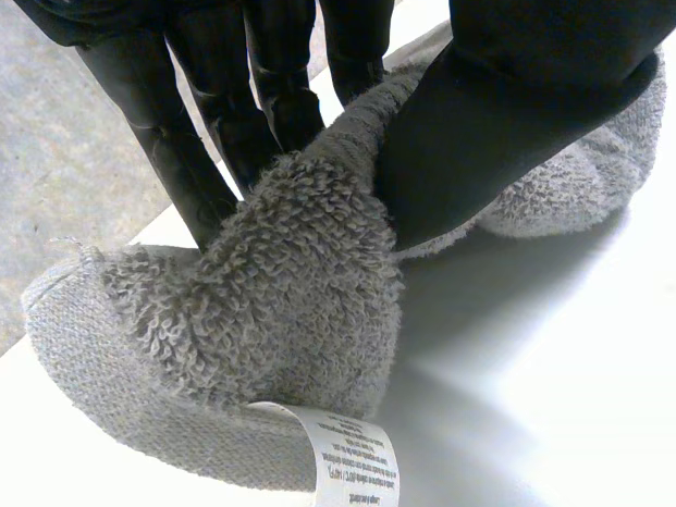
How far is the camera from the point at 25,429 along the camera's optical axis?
1.365ft

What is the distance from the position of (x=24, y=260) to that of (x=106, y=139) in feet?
0.679

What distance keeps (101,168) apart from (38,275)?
17.9cm

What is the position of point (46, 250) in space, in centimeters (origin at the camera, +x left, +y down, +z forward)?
(41.9, -0.4, 61.2)

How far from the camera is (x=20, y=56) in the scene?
56.2 centimetres

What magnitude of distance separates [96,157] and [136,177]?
61mm

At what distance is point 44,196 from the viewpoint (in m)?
0.601

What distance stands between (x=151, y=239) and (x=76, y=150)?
16.6 cm

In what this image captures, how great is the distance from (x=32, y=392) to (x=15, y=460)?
0.337 feet

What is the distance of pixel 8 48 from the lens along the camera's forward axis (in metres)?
0.553

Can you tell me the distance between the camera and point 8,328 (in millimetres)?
599

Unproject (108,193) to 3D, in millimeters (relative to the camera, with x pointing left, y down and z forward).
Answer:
(349, -92, 648)

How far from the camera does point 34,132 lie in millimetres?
583

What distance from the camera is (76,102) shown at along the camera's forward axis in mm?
606

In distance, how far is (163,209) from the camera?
0.700m

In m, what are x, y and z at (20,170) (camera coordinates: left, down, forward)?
(0.432, -0.113, 0.580)

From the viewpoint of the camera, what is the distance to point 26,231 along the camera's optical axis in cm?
59.4
